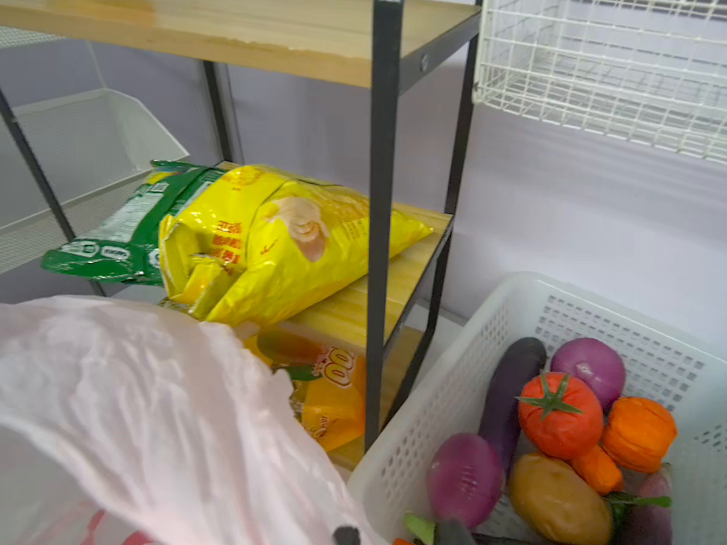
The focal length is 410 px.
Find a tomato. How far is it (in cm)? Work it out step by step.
Pixel: (557, 415)
Opposite edges: (530, 440), (591, 391)
Size in the image = √((591 − 530)² + (440 − 391)²) = 78 px
Physical size ≈ 7.0 cm
Depth = focal length × physical size / size in the image = 410 × 7.0 / 78 = 36.8 cm
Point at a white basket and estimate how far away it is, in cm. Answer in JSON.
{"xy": [726, 526], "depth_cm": 31.0}
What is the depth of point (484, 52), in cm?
24.5
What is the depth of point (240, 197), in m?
0.315
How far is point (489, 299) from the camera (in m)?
0.442
